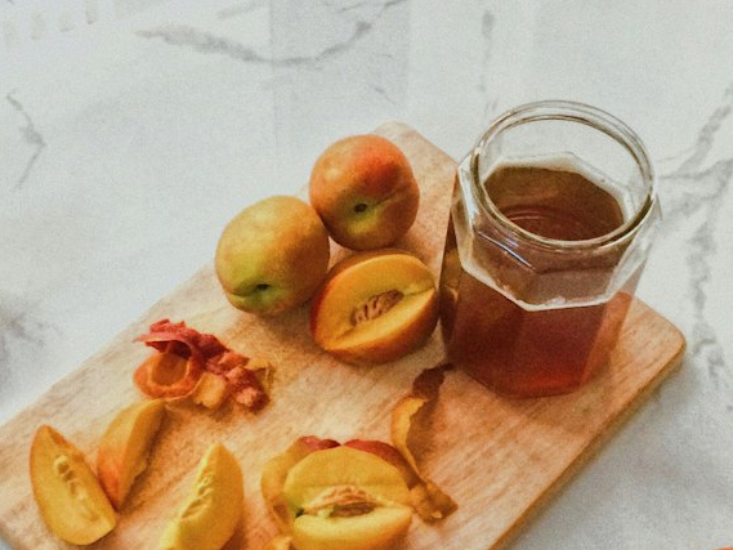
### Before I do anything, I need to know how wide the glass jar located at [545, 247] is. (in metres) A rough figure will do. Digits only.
0.09

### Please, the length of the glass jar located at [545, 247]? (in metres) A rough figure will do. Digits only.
0.13

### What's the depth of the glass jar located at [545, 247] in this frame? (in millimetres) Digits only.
845

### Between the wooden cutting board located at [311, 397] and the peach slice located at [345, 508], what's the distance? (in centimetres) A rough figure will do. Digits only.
7

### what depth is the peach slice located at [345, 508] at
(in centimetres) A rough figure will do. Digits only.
86

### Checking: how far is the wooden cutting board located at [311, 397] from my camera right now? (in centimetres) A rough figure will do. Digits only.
91

